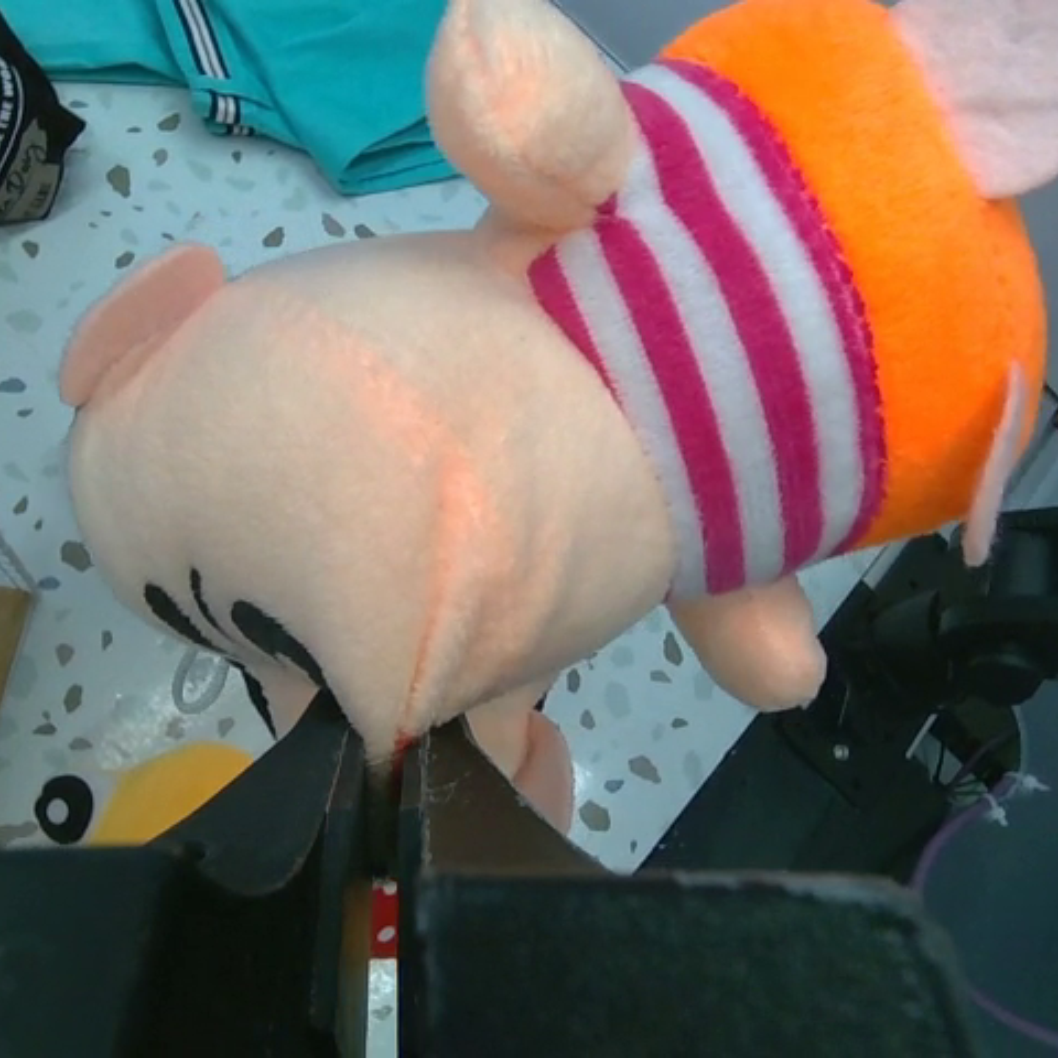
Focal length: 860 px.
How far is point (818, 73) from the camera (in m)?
0.11
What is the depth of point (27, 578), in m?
0.40
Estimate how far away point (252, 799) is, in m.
0.09
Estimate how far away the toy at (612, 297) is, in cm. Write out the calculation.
Physical size ~ 8.8 cm
Endpoints: (428, 82), (831, 553)
Size in pixels = sqrt((831 - 428)**2 + (553 - 82)**2) = 620 px
Depth = focal length * physical size / size in pixels = 860 * 8.8 / 620 = 12.2 cm
